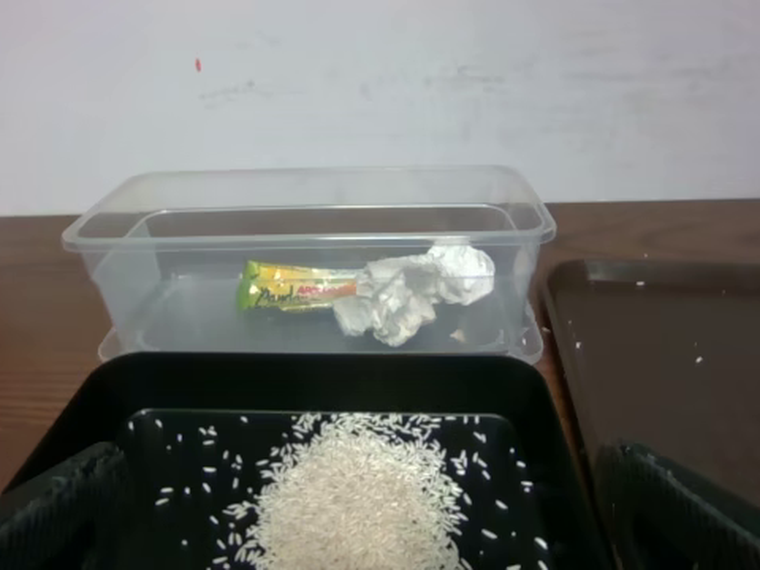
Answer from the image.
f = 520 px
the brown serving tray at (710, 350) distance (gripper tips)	373 mm
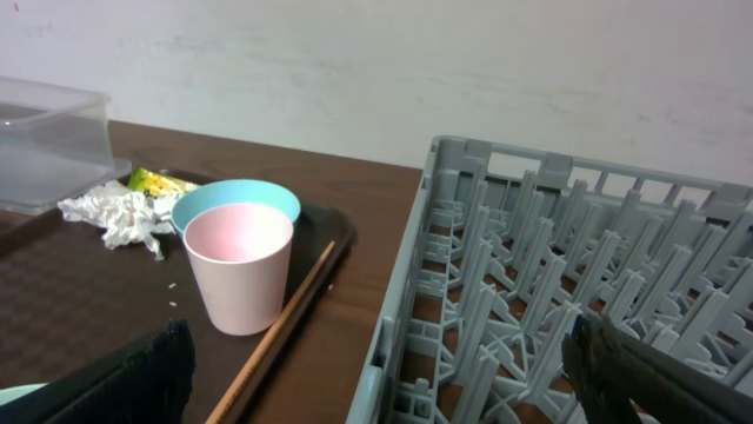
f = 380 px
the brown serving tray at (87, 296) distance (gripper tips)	324 mm
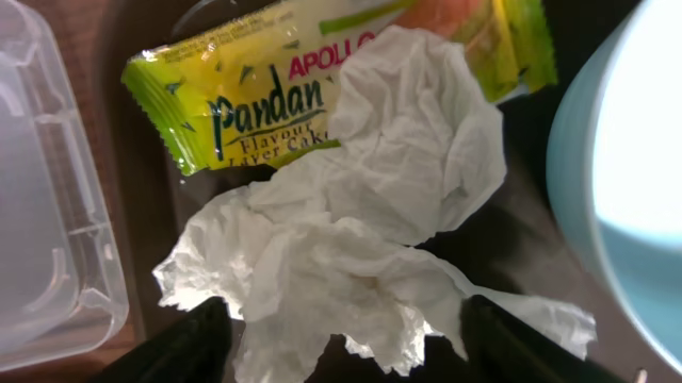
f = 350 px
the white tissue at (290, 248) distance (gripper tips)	23 mm
